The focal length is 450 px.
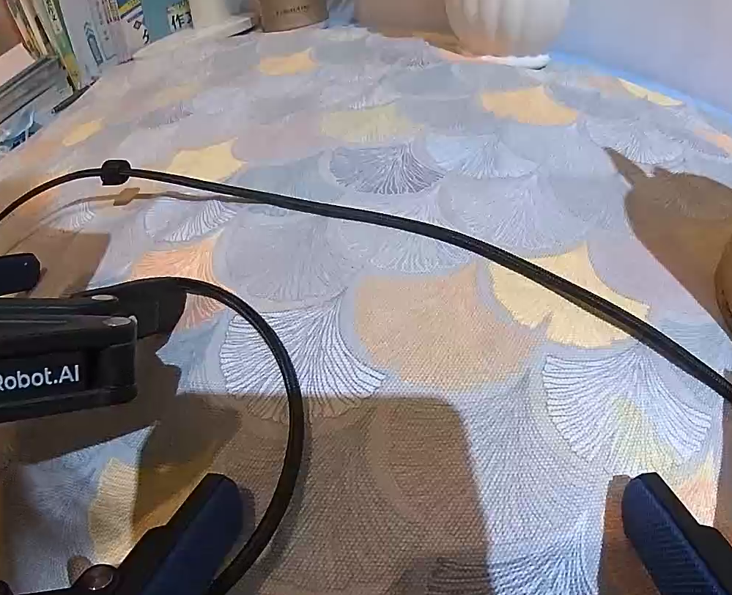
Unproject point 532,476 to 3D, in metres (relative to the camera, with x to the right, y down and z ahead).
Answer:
(0.040, 0.044, 0.099)

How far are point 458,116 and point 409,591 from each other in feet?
0.710

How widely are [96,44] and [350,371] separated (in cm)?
57.1

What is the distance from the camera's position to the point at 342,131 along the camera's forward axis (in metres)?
0.224

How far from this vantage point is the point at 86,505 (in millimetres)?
107

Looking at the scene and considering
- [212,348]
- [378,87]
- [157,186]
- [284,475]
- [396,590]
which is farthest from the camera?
[378,87]

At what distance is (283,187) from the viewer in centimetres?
19.4

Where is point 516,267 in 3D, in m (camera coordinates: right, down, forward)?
(0.050, -0.011, 0.146)

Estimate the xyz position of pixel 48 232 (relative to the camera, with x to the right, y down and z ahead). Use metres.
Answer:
(-0.182, -0.042, 0.210)

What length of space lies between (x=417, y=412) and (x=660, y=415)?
0.227ft

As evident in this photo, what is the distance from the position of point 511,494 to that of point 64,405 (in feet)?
0.362

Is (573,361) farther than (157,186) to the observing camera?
No

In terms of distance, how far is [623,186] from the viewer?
0.175m

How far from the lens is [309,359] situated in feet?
0.433

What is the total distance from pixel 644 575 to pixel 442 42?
379 mm

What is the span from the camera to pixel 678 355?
0.114m

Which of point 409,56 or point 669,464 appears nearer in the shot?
point 669,464

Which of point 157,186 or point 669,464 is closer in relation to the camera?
point 669,464

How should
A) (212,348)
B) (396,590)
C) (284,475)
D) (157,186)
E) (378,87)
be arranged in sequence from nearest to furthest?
(396,590), (284,475), (212,348), (157,186), (378,87)

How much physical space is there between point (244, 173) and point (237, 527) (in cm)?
16.2

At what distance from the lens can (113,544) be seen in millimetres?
99

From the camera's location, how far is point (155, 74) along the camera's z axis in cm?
35.6

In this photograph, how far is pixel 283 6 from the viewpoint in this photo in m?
0.372
